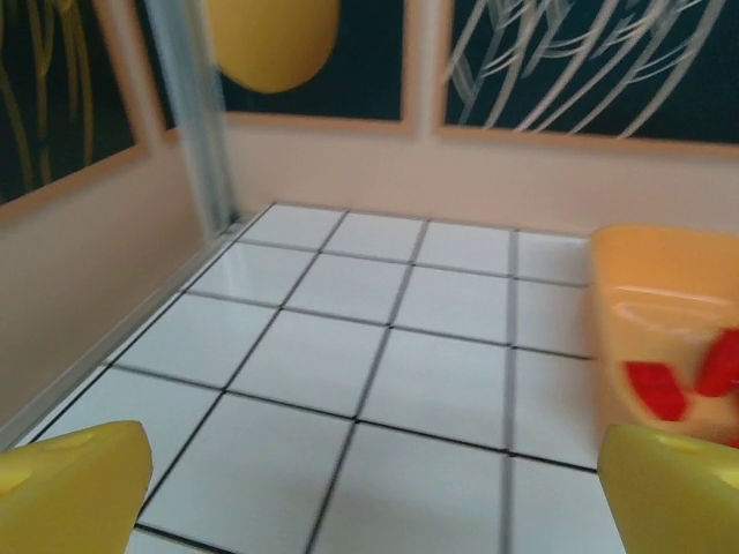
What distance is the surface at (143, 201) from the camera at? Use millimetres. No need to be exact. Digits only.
476
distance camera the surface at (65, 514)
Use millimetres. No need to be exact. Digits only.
70
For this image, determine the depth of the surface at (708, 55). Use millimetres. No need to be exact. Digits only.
388
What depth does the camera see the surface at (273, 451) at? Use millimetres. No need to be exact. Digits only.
286
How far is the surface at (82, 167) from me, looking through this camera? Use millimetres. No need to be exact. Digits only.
402
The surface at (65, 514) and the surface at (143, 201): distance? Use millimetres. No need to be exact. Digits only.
463
